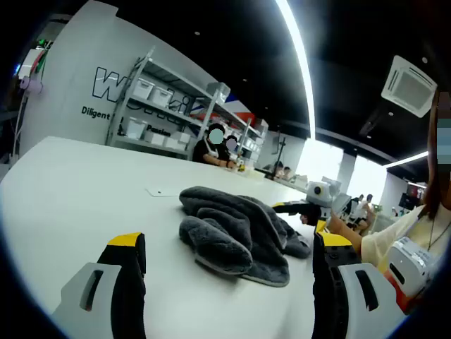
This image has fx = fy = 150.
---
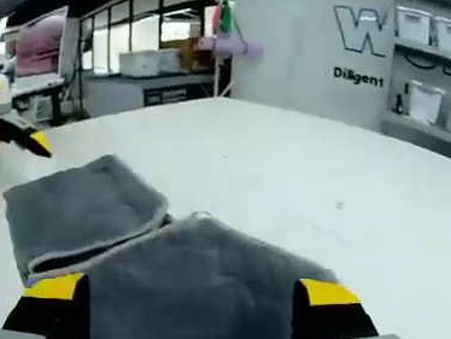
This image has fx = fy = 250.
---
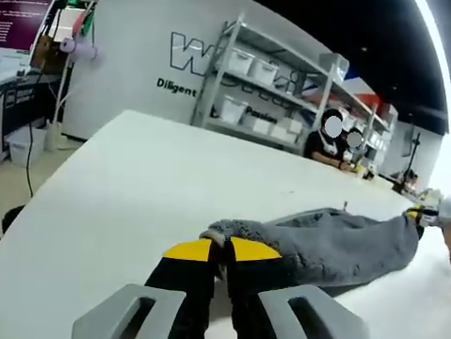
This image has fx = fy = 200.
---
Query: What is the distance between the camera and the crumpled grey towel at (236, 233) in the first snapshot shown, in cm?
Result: around 21.5 centimeters
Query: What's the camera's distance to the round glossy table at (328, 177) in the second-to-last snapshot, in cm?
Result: around 42.4 centimeters
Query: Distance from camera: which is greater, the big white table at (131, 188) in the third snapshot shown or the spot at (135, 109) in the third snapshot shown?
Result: the spot at (135, 109) in the third snapshot shown
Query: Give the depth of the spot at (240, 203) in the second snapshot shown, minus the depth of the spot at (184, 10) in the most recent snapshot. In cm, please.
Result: -158.3 centimeters
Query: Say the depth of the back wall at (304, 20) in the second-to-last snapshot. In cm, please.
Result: around 219.6 centimeters
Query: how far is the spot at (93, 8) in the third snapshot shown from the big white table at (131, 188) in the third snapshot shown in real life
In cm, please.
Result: around 229.1 centimeters
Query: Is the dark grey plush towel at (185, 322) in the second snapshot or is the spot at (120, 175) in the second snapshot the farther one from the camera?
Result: the spot at (120, 175) in the second snapshot
